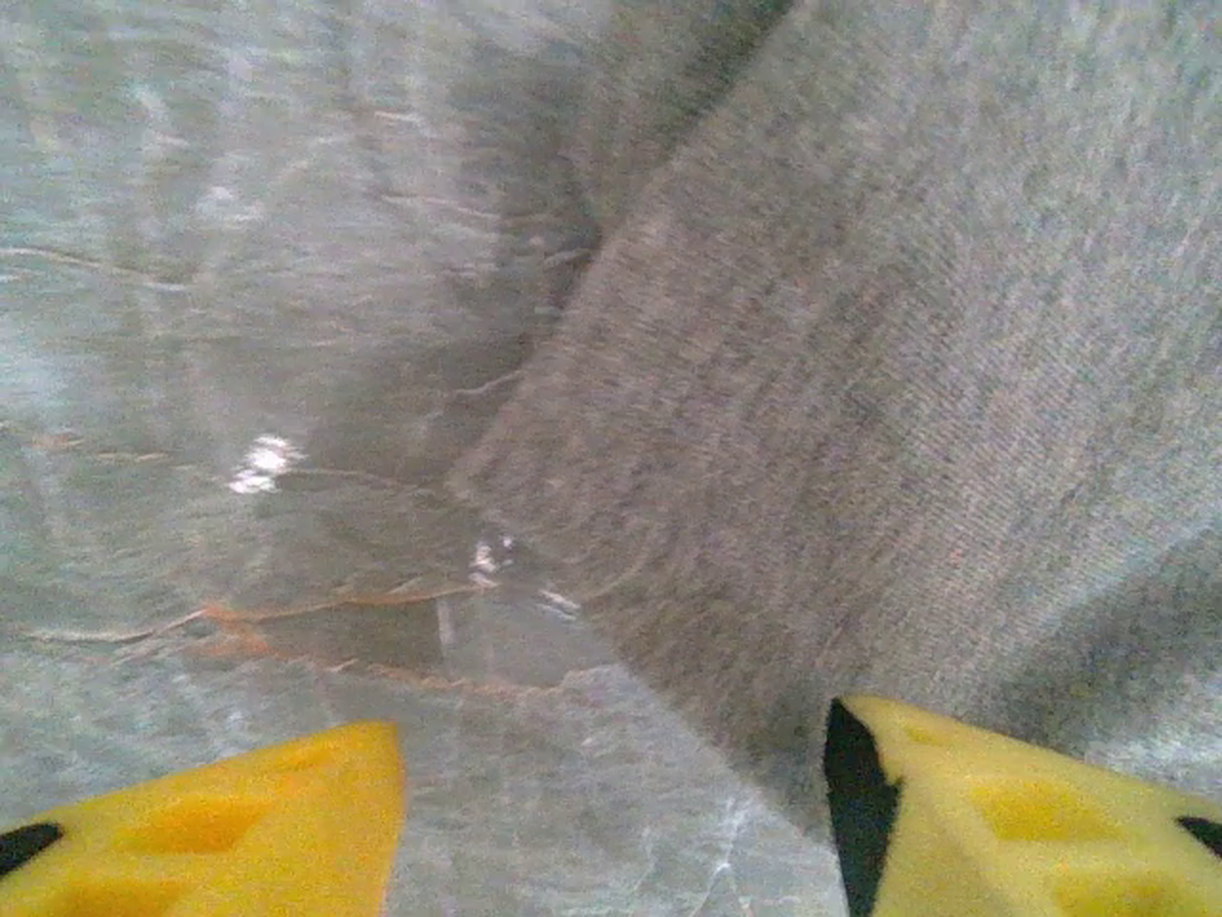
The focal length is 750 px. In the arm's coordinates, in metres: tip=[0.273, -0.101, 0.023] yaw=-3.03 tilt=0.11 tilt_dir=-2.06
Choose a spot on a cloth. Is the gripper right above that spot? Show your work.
Cloth: at (863, 419)
Going straight down, the gripper lands at: (605, 673)
Gap right in the picture ≈ 0.033 m
Gap up in the picture ≈ 0.037 m
Picture right, in the arm's axes = (cos(yaw), sin(yaw)) = (cos(-3.03), sin(-3.03)) = (-0.994, -0.111)
Picture up, in the arm's axes = (-sin(yaw), cos(yaw)) = (0.111, -0.994)
Move = gap right × picture right + gap up × picture up = 0.033 × (-0.994, -0.111) + 0.037 × (0.111, -0.994) = (-0.029, -0.040) m
Goal = tip + move = (0.273, -0.101) + (-0.029, -0.040) = (0.244, -0.141) m
Distance to move = √((-0.029)² + (-0.040)²) = 0.049 m
Lined up (within 0.02 m)? 0.049 ≥ 0.02, so no
